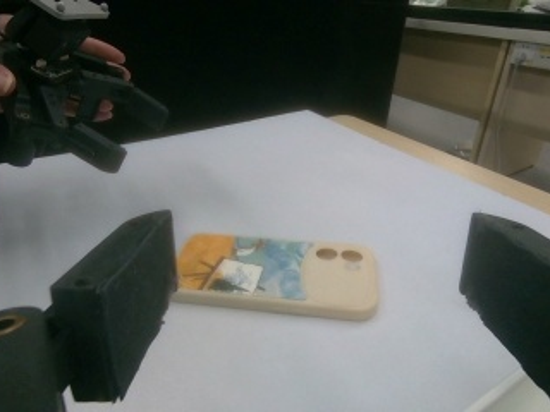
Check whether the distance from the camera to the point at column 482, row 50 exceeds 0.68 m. Yes.
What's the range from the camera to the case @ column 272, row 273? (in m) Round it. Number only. 0.3
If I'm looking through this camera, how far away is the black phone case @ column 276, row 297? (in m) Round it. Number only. Black phone case not visible.
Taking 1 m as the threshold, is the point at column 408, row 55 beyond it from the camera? Yes.
